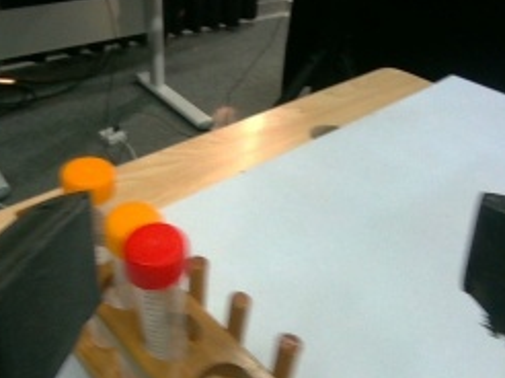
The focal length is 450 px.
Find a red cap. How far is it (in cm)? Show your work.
Location: (157, 241)
Edge pixels: (154, 224), (154, 288)
Apparent size = 288 − 224 = 64 px
True size ≈ 2.1 cm
Depth = focal length × true size / apparent size = 450 × 2.1 / 64 = 14.8 cm
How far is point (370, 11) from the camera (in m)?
1.391
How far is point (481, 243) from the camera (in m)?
0.086
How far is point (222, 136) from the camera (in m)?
0.486
